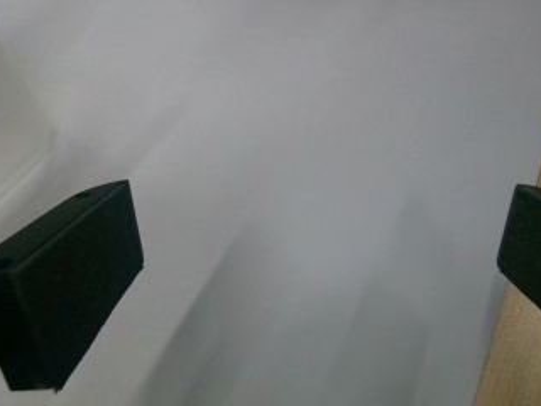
Measure pixel (134,21) to pixel (63,126), straight line.
A. 8 centimetres
B. 13 centimetres
C. 5 centimetres
D. 22 centimetres

A

As seen in the photo, which lies farther from the camera: pixel (431,164) or pixel (63,126)?
A. pixel (63,126)
B. pixel (431,164)

A

How far is pixel (195,388) from where the picture was taken?
A. 11 centimetres
B. 19 centimetres

A

Is it the case that pixel (386,122) is closer to the camera than pixel (134,21)?
A. Yes
B. No

A

How far does pixel (288,345) lie from the point of view of this shot?
A. 11 centimetres
B. 22 centimetres
C. 77 centimetres
D. 41 centimetres

A

How distant is pixel (431,164) from pixel (288,345)?
A. 3 centimetres
B. 9 centimetres
C. 17 centimetres
D. 5 centimetres

B

How distant is pixel (195,388) from pixel (284,356)?

3 centimetres

Can you tell how far pixel (284,356) is from the camera?
A. 11 centimetres
B. 16 centimetres
C. 24 centimetres
D. 34 centimetres

A

